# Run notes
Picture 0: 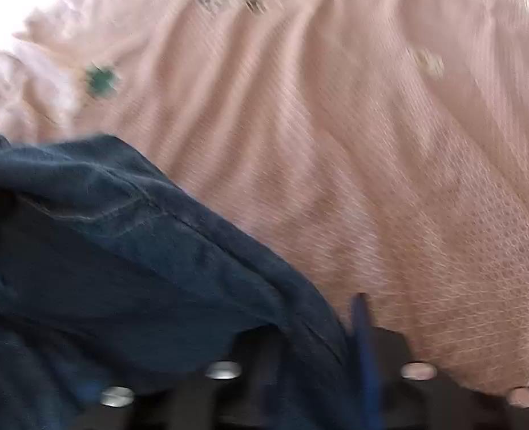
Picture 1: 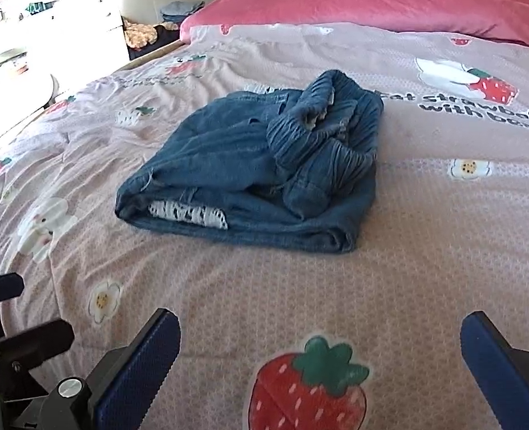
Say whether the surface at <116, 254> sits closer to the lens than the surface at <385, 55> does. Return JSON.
{"estimate": true}
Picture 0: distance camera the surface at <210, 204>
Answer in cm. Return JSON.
{"estimate_cm": 17.5}
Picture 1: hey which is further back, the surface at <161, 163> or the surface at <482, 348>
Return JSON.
{"estimate": "surface at <161, 163>"}
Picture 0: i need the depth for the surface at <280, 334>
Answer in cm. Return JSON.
{"estimate_cm": 9.4}
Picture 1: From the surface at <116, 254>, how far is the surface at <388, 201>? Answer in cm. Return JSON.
{"estimate_cm": 20.5}
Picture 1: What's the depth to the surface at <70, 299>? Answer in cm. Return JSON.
{"estimate_cm": 23.1}
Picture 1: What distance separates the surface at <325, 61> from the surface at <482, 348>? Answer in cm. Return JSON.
{"estimate_cm": 53.9}
